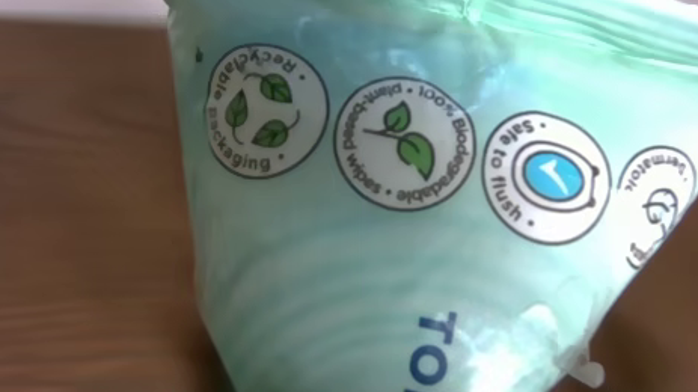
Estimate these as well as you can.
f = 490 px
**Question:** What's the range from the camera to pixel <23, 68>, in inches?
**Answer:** The camera is 17.9 in from pixel <23, 68>.

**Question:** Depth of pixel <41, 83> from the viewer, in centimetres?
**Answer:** Estimated at 45.6 cm.

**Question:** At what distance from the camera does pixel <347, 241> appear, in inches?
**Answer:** It's 2.9 in away.

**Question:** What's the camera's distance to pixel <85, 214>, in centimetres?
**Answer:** The depth is 42.4 cm.

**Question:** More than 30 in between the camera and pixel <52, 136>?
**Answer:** No.

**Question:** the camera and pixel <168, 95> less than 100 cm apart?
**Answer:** Yes.

